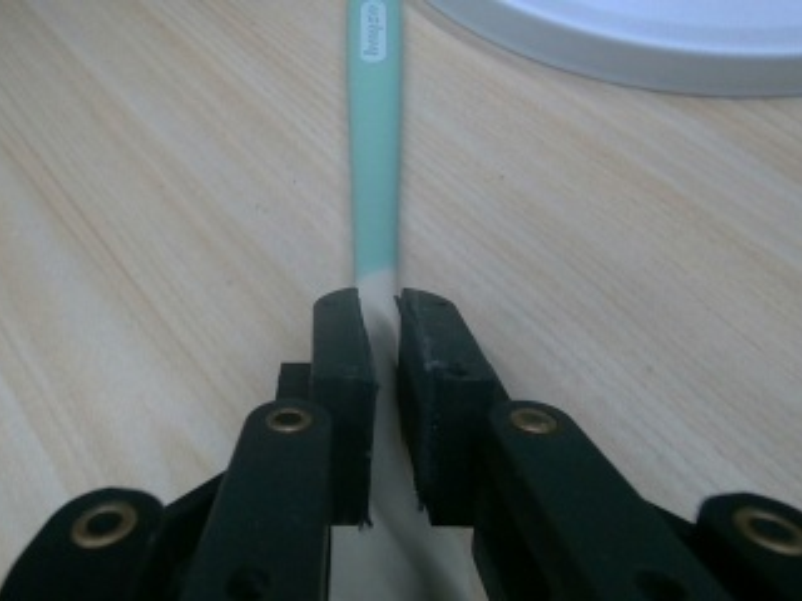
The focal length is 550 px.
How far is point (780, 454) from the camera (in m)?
0.102
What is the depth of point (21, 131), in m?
0.154
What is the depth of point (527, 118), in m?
0.140
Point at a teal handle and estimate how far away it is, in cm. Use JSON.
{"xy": [372, 239], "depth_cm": 12.8}
